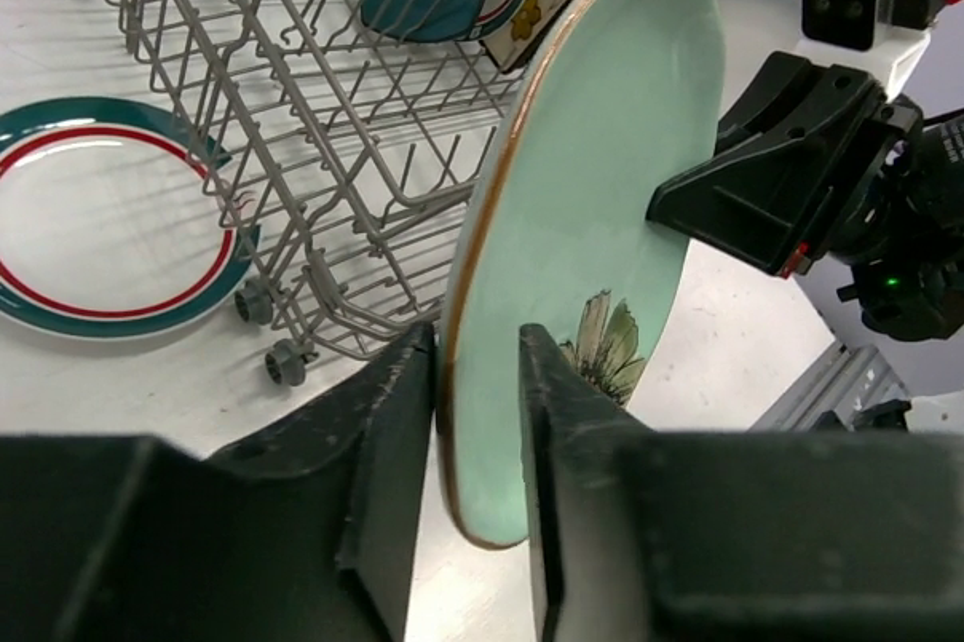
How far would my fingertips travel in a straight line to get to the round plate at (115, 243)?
15.9 in

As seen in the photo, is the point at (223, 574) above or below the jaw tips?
below

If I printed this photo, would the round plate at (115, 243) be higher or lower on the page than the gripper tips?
higher

